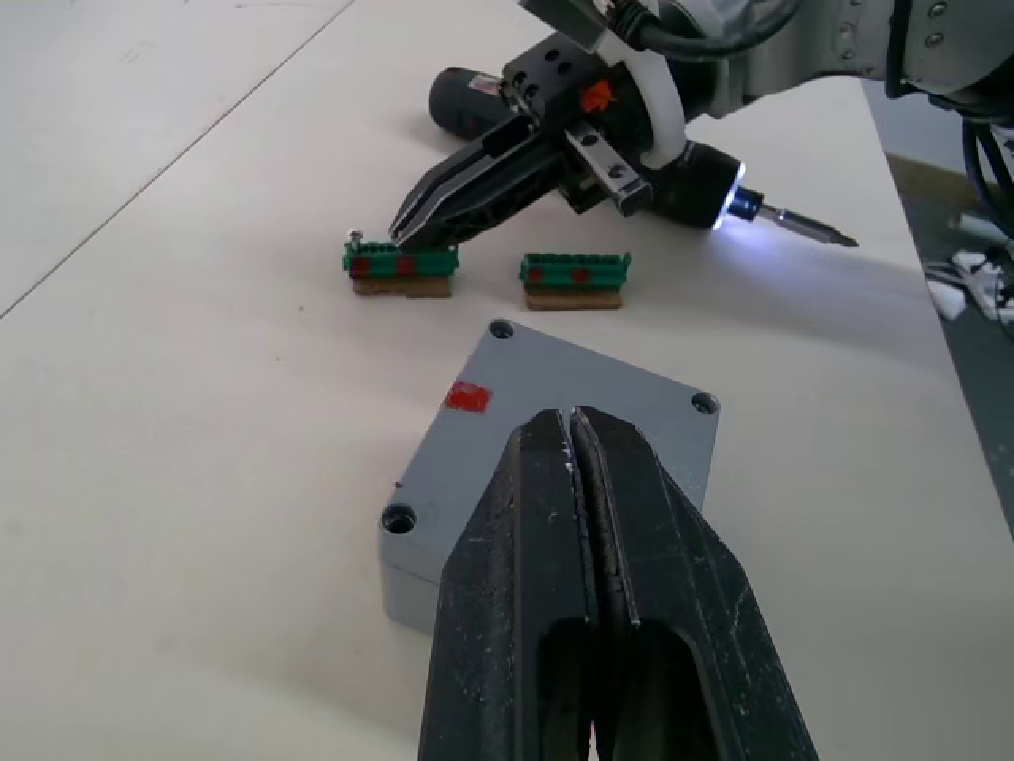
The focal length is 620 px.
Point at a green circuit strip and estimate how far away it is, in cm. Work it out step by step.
Pixel: (544, 270)
Edges: (520, 271), (626, 271)
Size in the image = 626 - 520 = 106 px
Actual size ≈ 4.4 cm
Depth = focal length · actual size / size in the image = 620 · 4.4 / 106 = 25.7 cm
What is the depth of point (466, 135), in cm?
31.8
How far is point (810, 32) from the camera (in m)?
0.23
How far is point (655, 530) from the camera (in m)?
0.06
